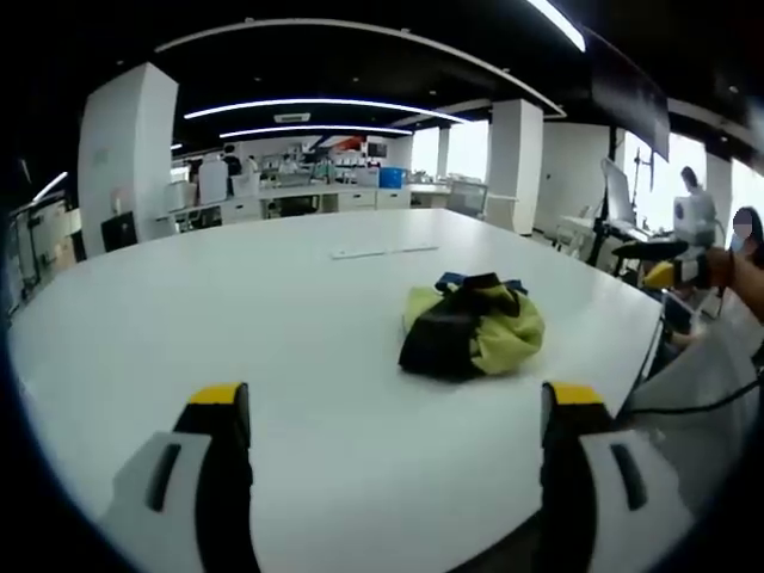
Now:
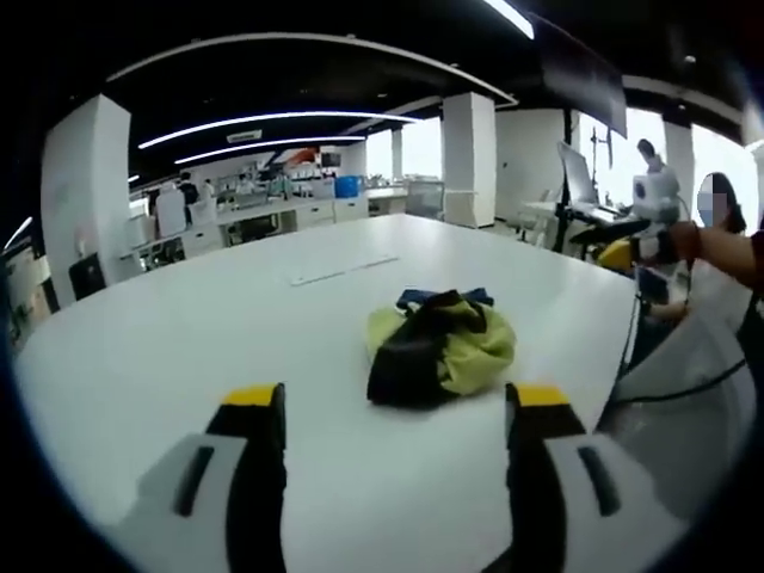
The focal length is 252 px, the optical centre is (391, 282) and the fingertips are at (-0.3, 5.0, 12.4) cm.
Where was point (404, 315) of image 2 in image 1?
[441, 295]
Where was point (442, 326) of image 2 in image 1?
[478, 307]
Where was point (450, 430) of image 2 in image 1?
[476, 405]
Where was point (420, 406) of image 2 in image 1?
[449, 379]
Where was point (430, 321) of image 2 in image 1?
[467, 301]
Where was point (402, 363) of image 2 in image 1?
[441, 333]
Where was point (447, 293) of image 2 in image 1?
[486, 275]
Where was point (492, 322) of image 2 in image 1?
[525, 309]
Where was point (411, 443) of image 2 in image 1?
[436, 412]
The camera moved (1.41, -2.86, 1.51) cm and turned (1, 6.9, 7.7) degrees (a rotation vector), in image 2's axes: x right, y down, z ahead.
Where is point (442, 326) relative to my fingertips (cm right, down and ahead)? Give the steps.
Same point in image 1: (478, 307)
Lens distortion: small
Corrected for the turn = (478, 307) rotated by (-1, -6.9, -7.7) degrees = (448, 301)
Disparity in y = 301 - 326 = -25 px
Pixels from centre = 301 - 282 = 19 px
Depth = (focal length * move down - pixels from centre * move ahead) / disparity = (252 * (-2.86) - 19 * 1.51) / (-25) = (-720.72 - 28.69) / (-25) = -749.41 / (-25) = 30.0 cm
Right of the camera: about 6.1 cm
Down from the camera: about 5.4 cm
Offset = (right, down, depth) - fingertips = (6.1, 5.4, 30.0) - (-0.3, 5.0, 12.4) = (6.4, 0.4, 17.6) cm
Is that point where the fingertips would close? no
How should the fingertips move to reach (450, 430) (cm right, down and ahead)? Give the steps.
Same point in image 1: (476, 405)
Lens distortion: too large to triangulate
Estimated depth: about 21.1 cm
Right of the camera: about 5.7 cm
Down from the camera: about 14.5 cm
Offset = (right, down, depth) - fingertips = (5.7, 14.5, 21.1) - (-0.3, 5.0, 12.4) = (6.0, 9.5, 8.7) cm
Is that point where the fingertips would close? no
